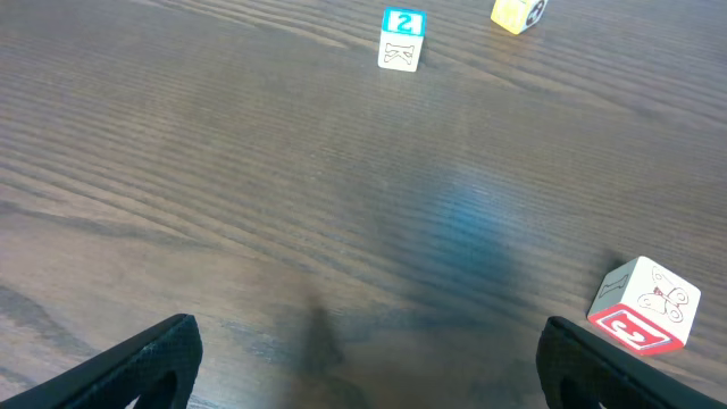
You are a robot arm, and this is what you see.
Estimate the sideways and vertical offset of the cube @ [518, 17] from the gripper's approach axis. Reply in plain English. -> The in-plane displacement from the gripper axis to the cube @ [518, 17] amounts to 12.3 centimeters to the right and 7.8 centimeters up.
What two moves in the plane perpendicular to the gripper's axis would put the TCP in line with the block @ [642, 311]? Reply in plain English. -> Aligning the claw with the block @ [642, 311] in the end effector's frame takes 12.3 centimeters to the right and 4.2 centimeters down.
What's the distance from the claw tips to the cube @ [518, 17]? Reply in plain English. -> The gap between the jaw tips and the cube @ [518, 17] is about 30.1 centimeters.
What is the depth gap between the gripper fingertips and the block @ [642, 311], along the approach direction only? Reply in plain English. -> Depth-wise, along the approach, the block @ [642, 311] lies in front of the fingers by 5.5 centimeters.
